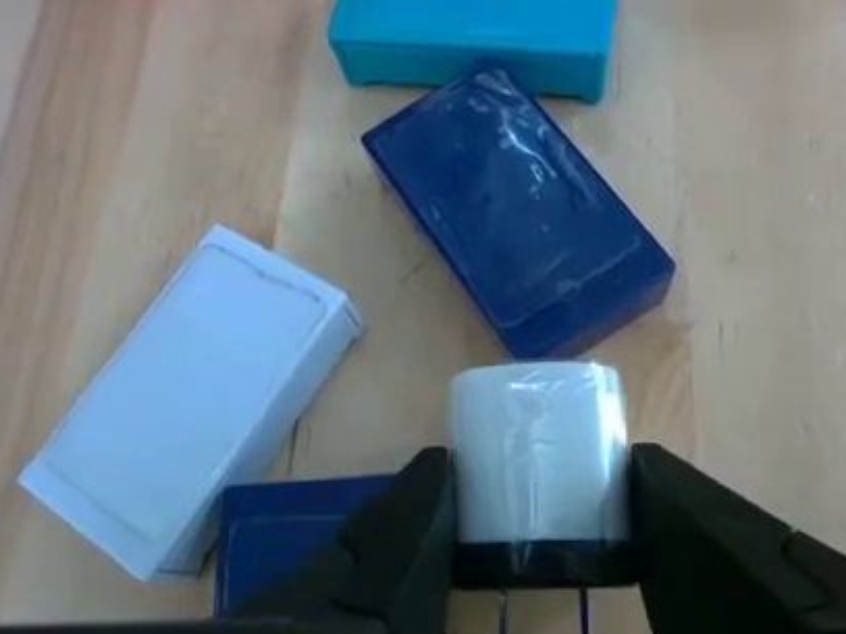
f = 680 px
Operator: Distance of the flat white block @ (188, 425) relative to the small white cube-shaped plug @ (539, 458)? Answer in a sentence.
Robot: That's roughly 6.8cm.
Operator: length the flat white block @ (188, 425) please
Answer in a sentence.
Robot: My estimate is 6.2cm.
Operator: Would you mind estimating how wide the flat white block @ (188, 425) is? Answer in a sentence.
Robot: That'd be about 3.7cm.
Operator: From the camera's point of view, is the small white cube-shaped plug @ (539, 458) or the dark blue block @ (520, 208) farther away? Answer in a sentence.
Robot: The dark blue block lies farther out.
